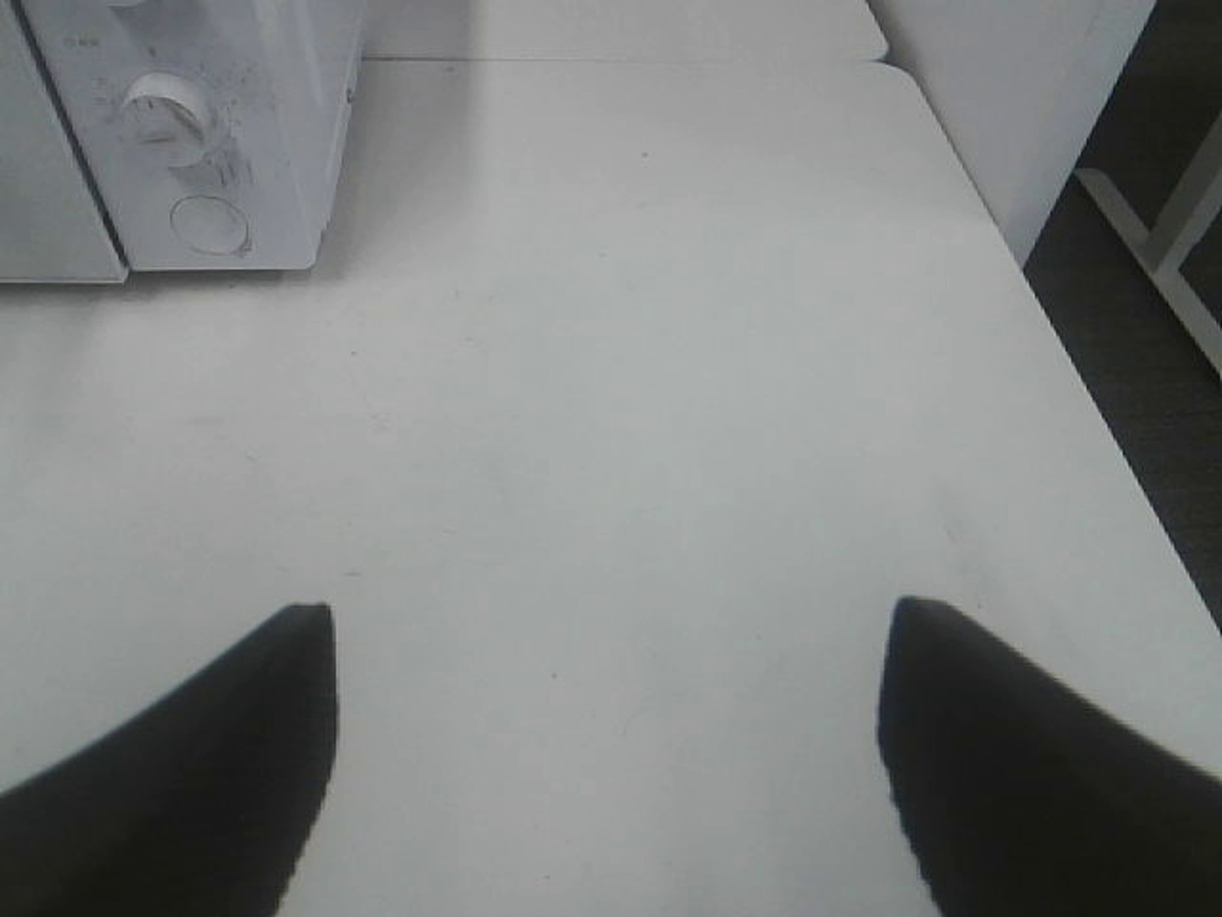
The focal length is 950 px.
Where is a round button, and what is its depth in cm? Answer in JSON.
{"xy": [210, 224], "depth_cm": 47.5}
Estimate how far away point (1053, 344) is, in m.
0.523
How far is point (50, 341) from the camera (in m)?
0.485
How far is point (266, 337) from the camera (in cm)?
49.4
